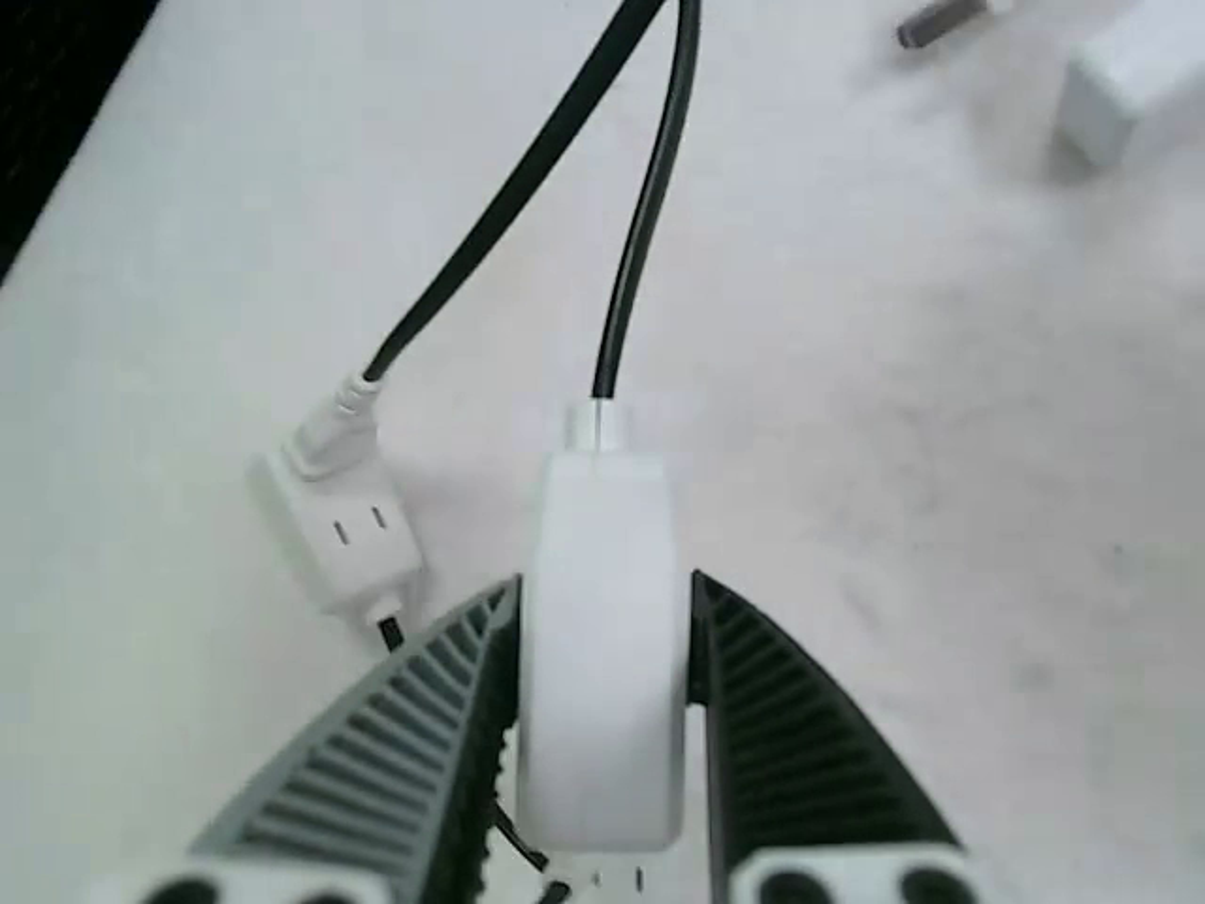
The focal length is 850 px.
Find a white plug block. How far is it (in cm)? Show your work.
Location: (605, 648)
Opposite edges: (600, 851), (609, 401)
Size in pixels = √((609 - 600)² + (851 - 401)²) = 450 px
True size ≈ 6.1 cm
Depth = focal length · true size / size in pixels = 850 · 6.1 / 450 = 11.5 cm
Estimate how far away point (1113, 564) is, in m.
0.199
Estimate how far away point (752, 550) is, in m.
0.224
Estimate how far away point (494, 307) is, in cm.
24.0
